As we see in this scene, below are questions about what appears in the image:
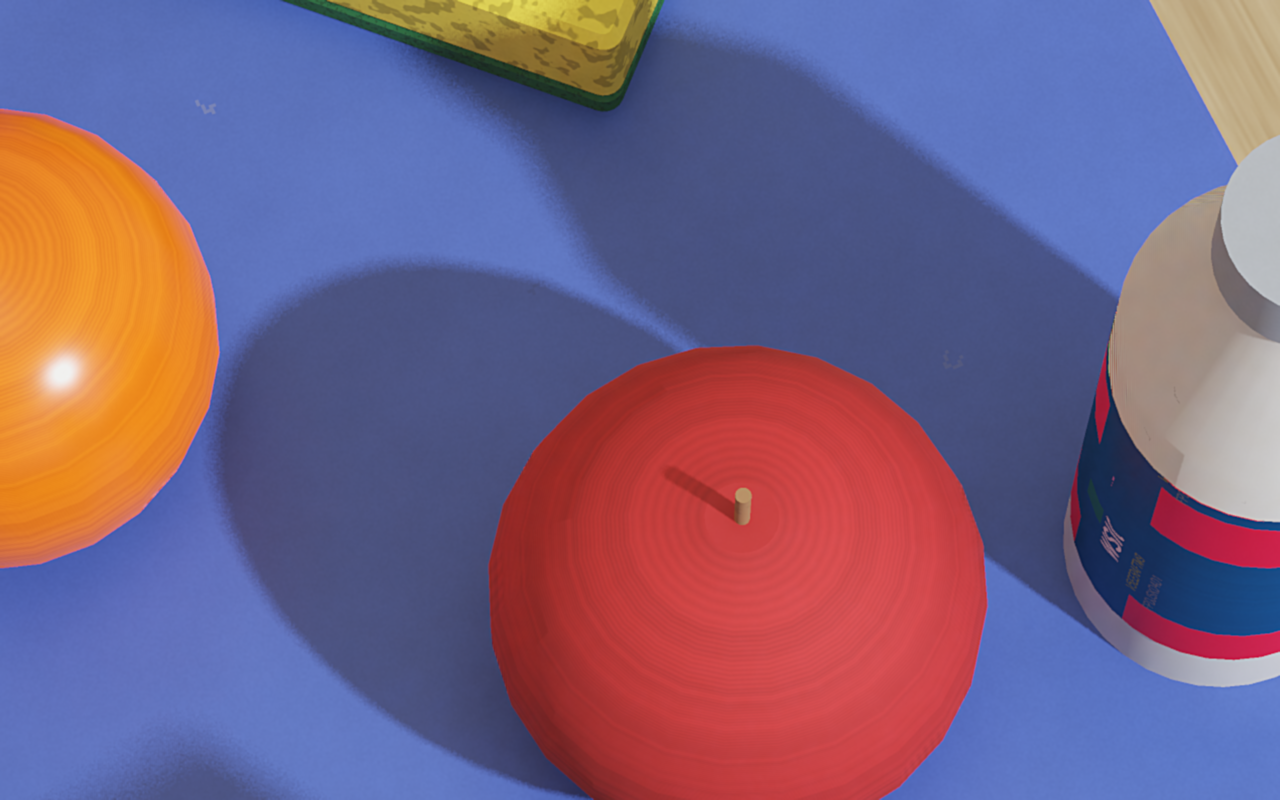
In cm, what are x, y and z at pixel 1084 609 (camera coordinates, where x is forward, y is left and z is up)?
(81.4, -7.6, -3.6)

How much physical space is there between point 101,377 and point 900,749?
142mm

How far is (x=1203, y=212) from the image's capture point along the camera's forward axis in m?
0.720

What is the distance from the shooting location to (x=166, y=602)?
815 millimetres

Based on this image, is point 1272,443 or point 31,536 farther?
point 31,536

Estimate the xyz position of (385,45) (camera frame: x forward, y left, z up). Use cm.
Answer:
(85.3, 4.6, 6.4)

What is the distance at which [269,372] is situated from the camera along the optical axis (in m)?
0.830

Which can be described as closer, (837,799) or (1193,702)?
(837,799)

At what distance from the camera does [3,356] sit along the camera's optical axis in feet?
2.487

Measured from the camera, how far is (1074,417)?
2.715ft

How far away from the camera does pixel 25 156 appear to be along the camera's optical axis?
77.3 centimetres

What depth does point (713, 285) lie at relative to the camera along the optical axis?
0.836 meters

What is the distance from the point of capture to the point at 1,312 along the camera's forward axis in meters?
0.759

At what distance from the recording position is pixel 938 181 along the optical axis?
84.4 centimetres

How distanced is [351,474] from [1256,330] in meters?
0.192

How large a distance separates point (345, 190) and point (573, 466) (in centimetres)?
10.9

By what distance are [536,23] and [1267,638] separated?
0.544 ft

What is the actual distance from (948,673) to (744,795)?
0.126 feet

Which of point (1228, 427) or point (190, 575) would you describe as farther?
point (190, 575)

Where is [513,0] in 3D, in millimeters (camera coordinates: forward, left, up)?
(824, 22, 70)

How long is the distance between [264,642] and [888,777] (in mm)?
119
